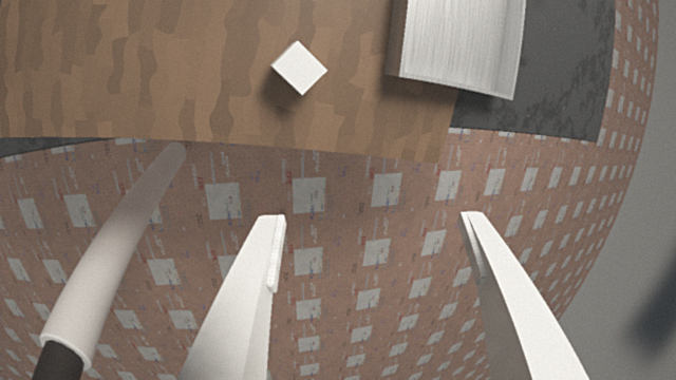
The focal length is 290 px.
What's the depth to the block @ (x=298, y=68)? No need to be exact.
about 18 cm

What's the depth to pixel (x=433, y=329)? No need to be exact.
about 207 cm

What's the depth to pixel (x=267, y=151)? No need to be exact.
about 110 cm

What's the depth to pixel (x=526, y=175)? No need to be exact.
about 161 cm

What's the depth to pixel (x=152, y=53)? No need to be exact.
about 16 cm

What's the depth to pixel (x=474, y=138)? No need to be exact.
about 135 cm

